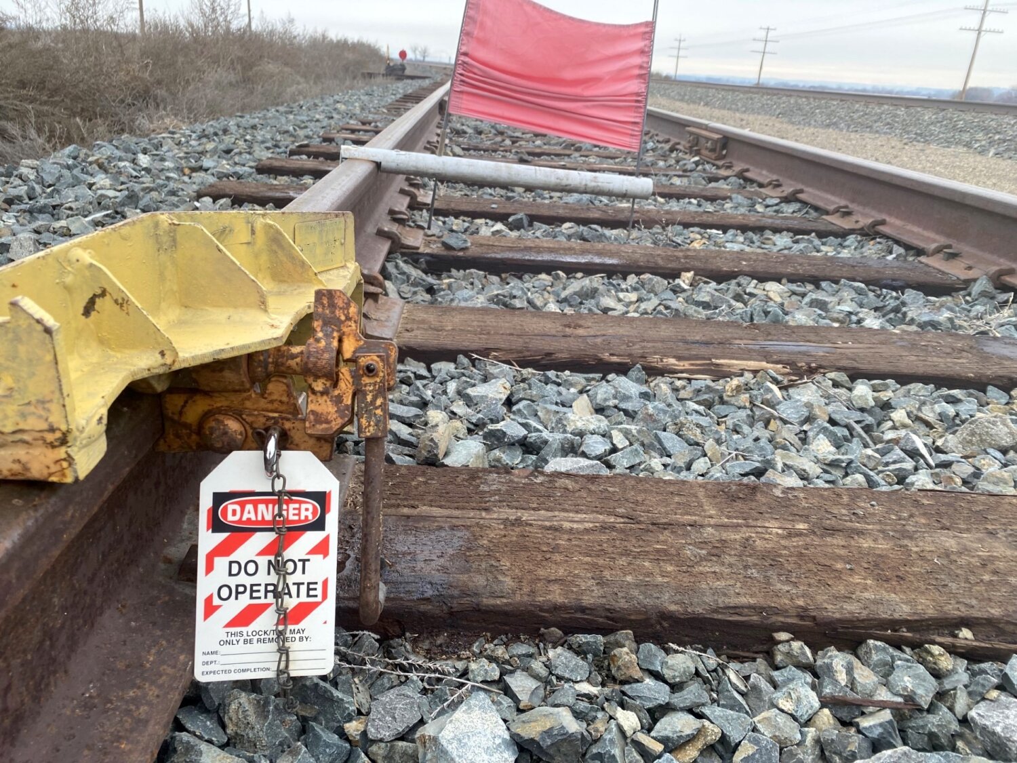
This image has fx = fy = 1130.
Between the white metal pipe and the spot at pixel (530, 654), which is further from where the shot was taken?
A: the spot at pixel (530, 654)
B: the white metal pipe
B
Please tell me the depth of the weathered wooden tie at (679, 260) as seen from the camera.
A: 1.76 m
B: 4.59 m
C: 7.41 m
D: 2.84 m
D
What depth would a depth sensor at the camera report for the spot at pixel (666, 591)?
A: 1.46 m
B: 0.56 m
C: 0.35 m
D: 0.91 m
A
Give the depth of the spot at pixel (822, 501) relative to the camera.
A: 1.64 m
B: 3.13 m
A
